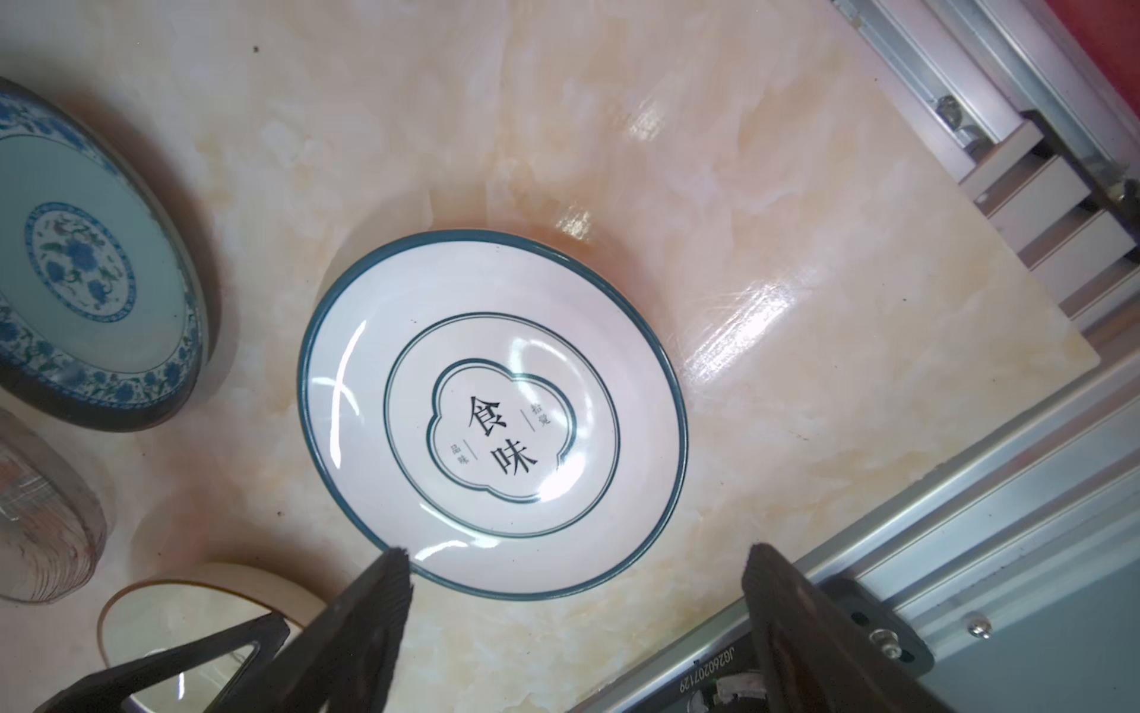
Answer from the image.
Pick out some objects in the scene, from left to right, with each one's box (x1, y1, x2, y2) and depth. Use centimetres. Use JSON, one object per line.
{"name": "white bowl", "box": [98, 563, 325, 713], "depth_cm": 25.5}
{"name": "white plate", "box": [299, 230, 687, 600], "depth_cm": 19.3}

